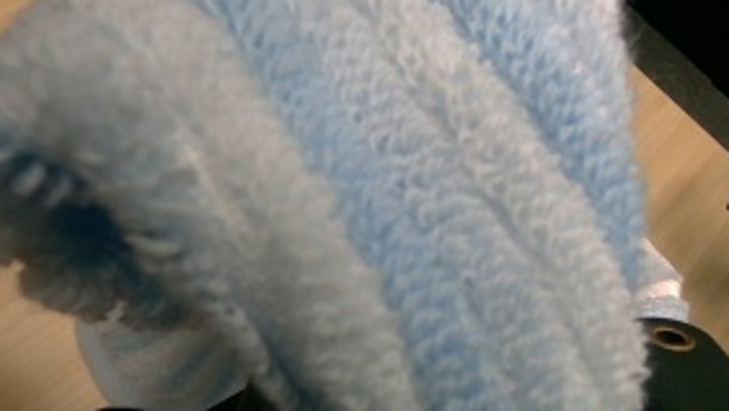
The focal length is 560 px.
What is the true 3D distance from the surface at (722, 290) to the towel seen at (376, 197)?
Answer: approx. 17.5 inches
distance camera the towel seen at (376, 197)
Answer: approx. 2.3 inches
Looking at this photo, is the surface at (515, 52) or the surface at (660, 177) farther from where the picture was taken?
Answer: the surface at (660, 177)
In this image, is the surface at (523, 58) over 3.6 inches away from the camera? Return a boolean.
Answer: false
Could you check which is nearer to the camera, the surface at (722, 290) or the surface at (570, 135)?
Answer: the surface at (570, 135)
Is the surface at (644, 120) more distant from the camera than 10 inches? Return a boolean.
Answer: true
